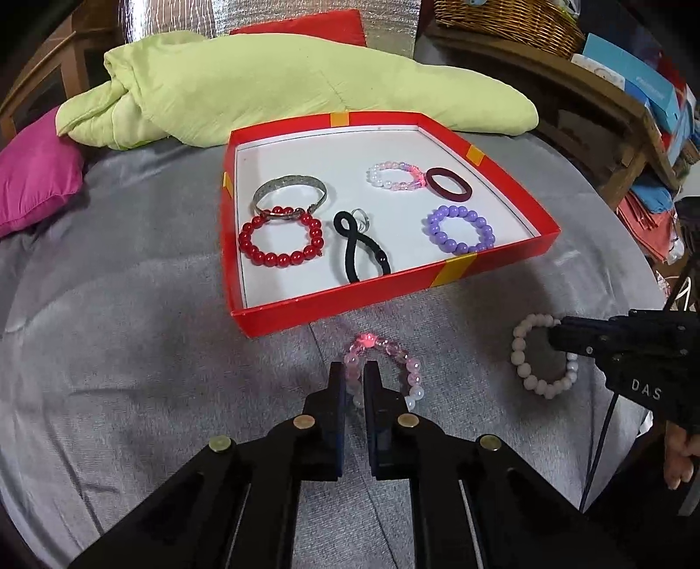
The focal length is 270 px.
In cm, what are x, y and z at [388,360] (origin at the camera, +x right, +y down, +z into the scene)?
(2.2, 3.4, 14.8)

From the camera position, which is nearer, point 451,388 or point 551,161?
point 451,388

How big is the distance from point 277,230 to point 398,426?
0.170m

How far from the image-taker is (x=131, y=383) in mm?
128

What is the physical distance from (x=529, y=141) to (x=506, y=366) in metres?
0.543

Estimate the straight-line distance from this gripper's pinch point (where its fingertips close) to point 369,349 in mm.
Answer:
25

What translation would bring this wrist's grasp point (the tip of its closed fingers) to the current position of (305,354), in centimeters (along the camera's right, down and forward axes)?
(-2.5, -0.4, 1.9)

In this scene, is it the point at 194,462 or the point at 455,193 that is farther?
the point at 455,193

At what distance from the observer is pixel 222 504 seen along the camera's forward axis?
47mm

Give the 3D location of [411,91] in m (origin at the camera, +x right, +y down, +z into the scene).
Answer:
(0.094, -0.316, 0.307)

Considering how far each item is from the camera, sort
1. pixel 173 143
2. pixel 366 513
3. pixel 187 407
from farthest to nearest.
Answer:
1. pixel 173 143
2. pixel 187 407
3. pixel 366 513

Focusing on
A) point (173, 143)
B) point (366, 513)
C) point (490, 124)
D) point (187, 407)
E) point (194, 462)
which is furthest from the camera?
point (490, 124)

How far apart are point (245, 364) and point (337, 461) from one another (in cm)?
9.5

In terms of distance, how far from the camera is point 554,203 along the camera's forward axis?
27.1cm

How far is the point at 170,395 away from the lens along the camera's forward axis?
0.421 feet

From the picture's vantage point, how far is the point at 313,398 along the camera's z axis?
3.72 inches

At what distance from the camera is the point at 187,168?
0.907ft

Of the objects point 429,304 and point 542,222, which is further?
point 542,222

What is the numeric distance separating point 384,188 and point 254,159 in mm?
158

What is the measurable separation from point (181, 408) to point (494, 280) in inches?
9.04

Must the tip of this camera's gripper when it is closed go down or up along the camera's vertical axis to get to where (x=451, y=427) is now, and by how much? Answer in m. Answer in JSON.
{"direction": "down", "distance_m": 0.035}

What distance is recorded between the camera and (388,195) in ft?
0.741

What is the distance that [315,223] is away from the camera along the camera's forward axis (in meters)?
0.193

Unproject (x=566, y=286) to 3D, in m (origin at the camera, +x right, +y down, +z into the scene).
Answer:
(0.196, -0.013, 0.185)

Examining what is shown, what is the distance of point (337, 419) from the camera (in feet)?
0.273

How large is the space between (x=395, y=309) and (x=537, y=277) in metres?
0.135

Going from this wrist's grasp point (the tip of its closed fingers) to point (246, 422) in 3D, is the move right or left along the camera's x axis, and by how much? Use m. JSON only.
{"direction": "left", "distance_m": 0.055}
